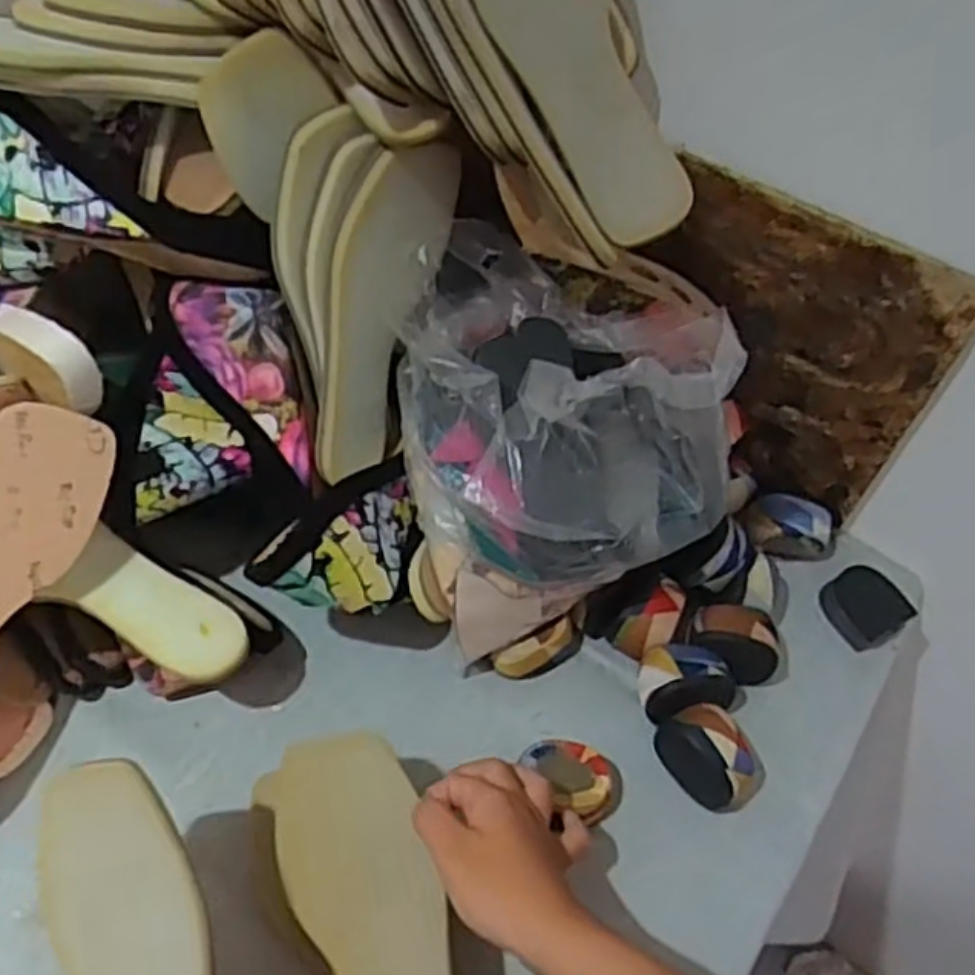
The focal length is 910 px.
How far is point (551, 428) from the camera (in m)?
0.510
